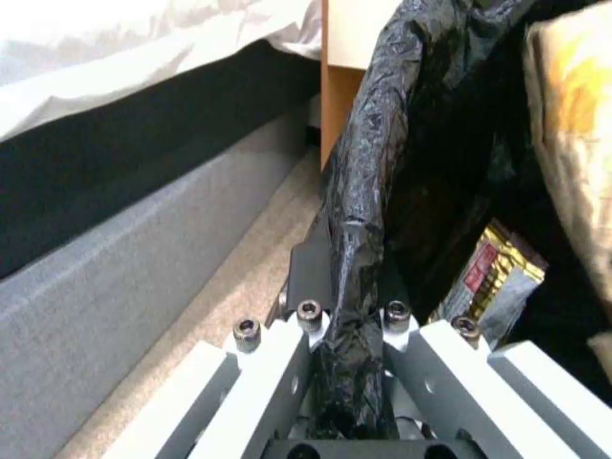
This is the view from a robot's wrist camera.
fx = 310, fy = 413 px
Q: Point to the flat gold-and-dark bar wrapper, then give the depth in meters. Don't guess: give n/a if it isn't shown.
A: <495, 287>, 0.24 metres
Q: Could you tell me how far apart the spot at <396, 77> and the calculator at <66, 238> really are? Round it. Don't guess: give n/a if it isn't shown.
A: n/a
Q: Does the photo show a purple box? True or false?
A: False
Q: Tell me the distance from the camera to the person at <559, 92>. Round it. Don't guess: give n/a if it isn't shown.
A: n/a
